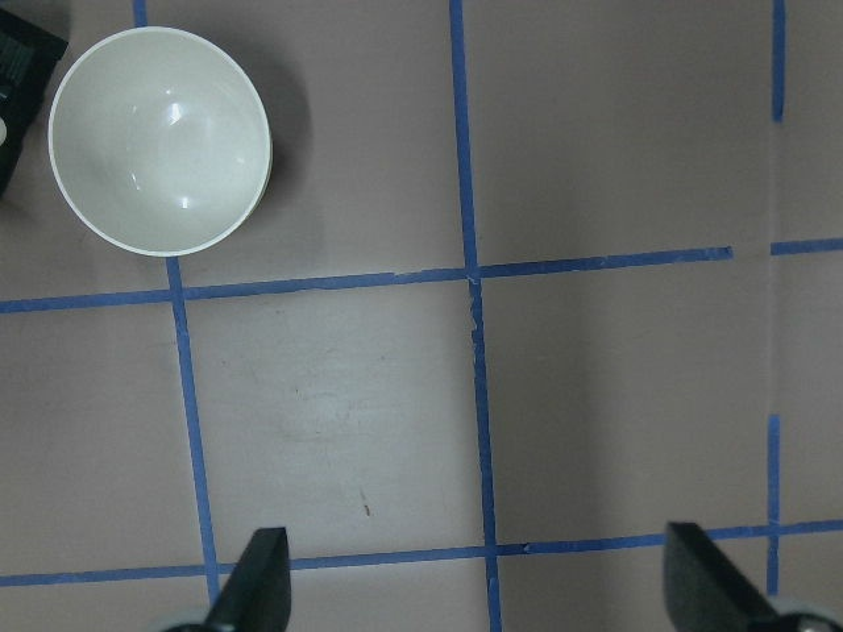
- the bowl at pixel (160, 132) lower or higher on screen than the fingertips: higher
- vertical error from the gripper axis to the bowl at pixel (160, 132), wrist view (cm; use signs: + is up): 16.6
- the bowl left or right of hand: left
